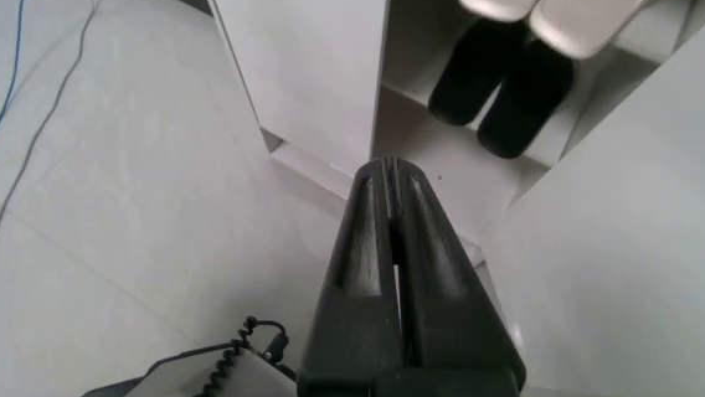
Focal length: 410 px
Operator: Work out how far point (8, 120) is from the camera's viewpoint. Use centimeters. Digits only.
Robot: 112.5
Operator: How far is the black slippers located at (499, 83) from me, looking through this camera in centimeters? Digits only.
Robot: 64.0
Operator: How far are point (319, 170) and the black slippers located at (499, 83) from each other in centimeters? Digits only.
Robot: 48.1
